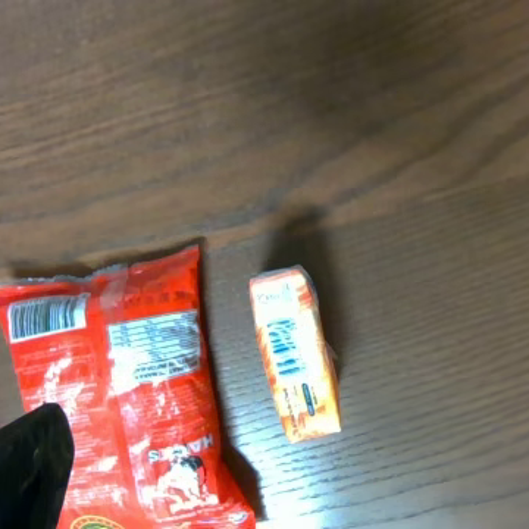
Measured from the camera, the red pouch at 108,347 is 232 millimeters away.
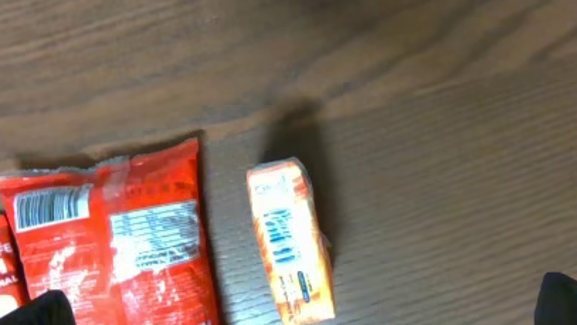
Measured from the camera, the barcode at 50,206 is 237 millimeters away.
